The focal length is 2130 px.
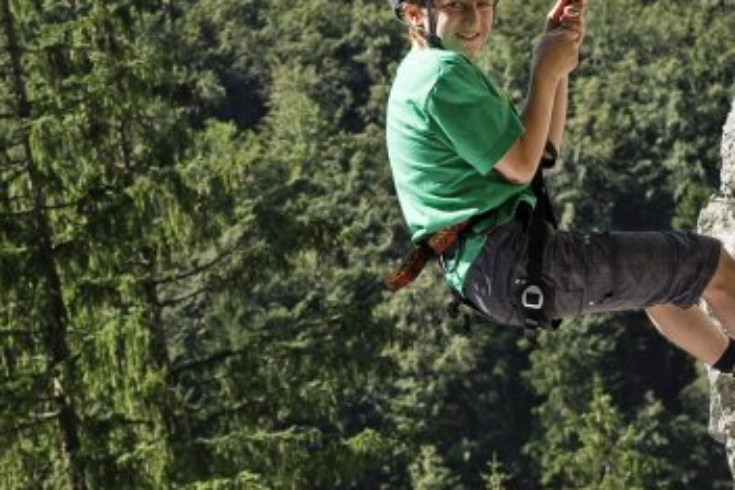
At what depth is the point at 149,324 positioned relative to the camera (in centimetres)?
1342

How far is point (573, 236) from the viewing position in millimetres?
5512

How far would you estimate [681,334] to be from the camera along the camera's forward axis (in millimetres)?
5866

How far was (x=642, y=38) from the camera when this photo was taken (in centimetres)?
6496

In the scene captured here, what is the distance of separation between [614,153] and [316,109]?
14.6 m

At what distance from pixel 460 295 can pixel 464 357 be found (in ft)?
150

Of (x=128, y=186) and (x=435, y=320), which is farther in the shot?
(x=435, y=320)

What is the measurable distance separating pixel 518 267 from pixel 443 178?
303mm

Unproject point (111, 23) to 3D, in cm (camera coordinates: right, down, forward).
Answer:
(-180, -156, 1497)

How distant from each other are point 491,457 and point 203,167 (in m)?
36.3

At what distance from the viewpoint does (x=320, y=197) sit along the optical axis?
200 ft

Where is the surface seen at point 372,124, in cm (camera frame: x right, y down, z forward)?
(16, -383, 6767)

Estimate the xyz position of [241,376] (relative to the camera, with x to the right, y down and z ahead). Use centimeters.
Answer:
(-89, 92, 1492)

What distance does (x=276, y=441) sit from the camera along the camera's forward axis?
561 inches

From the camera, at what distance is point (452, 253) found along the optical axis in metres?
5.69

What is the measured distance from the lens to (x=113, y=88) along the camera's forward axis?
46.7ft

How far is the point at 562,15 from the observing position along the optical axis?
5567mm

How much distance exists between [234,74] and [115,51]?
204ft

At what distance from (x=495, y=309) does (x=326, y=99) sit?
217ft

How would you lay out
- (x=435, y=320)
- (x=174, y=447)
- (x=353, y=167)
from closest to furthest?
(x=174, y=447) < (x=435, y=320) < (x=353, y=167)

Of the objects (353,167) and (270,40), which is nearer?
(353,167)

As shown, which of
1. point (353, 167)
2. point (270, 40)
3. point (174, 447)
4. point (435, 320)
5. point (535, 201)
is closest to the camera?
point (535, 201)

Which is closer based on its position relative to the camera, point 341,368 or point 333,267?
point 341,368
